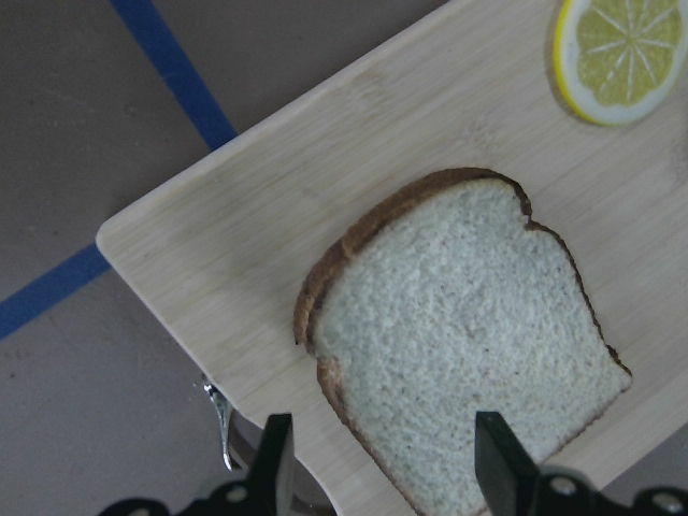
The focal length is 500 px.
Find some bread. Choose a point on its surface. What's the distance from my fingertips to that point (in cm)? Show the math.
Where the fingertips would meet: pixel (383, 441), depth ≈ 16.0 cm
Bread: pixel (445, 311), depth ≈ 17.5 cm
Ahead = object depth - fingertip depth = 17.5 - 16.0 = 1.5 cm
Right of the fingertips ≈ 2.3 cm
Down from the fingertips ≈ -4.0 cm
Total distance = sqrt(ahead^2 + right^2 + down^2) = sqrt(1.5^2 + 2.3^2 + (-4.0)^2) = 4.9 cm
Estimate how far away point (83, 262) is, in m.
0.158
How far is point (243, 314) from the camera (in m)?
0.165
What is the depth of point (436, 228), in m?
0.164
